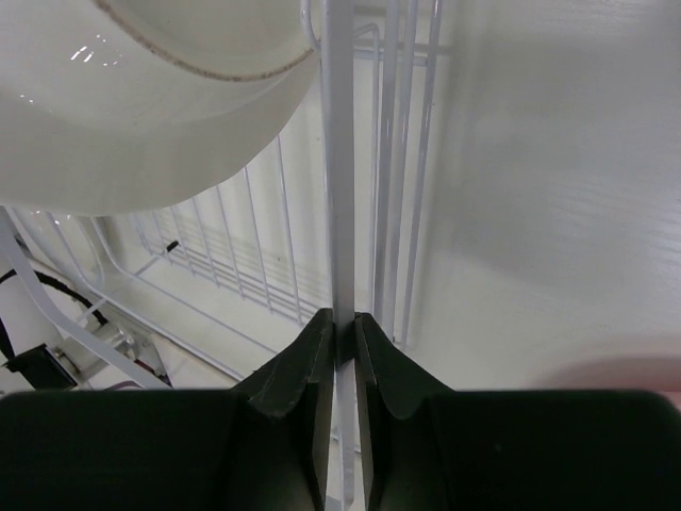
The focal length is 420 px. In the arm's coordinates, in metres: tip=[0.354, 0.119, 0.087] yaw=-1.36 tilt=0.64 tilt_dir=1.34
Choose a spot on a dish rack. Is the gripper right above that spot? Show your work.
Dish rack: at (223, 272)
Where the gripper would land: (449, 211)
Gap right in the image ≈ -0.197 m
Gap up in the image ≈ -0.117 m
Image right, in the arm's axes = (cos(yaw), sin(yaw)) = (cos(-1.36), sin(-1.36)) = (0.209, -0.978)
Image up, in the arm's axes = (-sin(yaw), cos(yaw)) = (0.978, 0.209)
Move = gap right × image right + gap up × image up = -0.197 × (0.209, -0.978) + (-0.117) × (0.978, 0.209) = (-0.156, 0.168) m
New position = tip + move = (0.354, 0.119) + (-0.156, 0.168) = (0.198, 0.287) m
Length of the move = √((-0.156)² + 0.168²) = 0.229 m
Lined up (within 0.02 m)? 0.229 ≥ 0.02, so no
